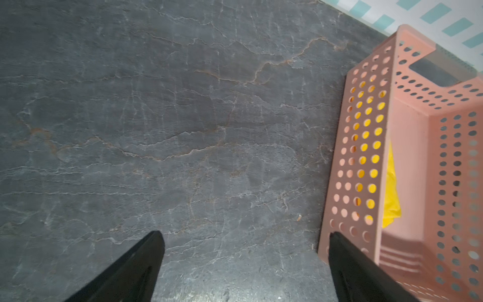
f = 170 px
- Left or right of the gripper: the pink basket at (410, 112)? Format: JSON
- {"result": "right"}
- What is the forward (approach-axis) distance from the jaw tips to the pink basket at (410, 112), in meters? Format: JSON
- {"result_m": 0.233}
